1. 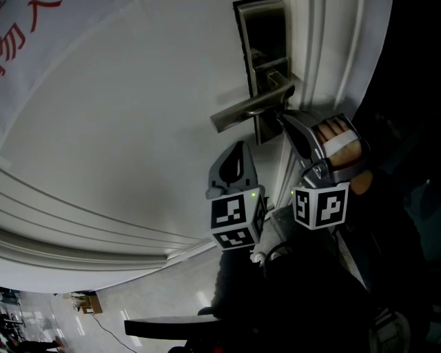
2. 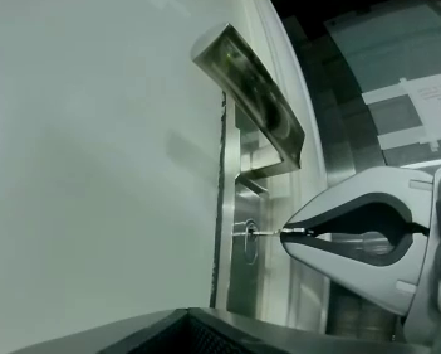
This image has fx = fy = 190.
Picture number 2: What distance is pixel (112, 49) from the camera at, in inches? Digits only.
4.5
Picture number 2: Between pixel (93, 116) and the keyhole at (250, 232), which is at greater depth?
keyhole at (250, 232)
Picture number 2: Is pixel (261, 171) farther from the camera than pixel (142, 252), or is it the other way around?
pixel (261, 171)
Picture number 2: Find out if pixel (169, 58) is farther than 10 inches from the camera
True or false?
False.
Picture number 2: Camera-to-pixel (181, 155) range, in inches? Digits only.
5.5
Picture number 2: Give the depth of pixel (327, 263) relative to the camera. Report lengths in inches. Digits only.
4.6
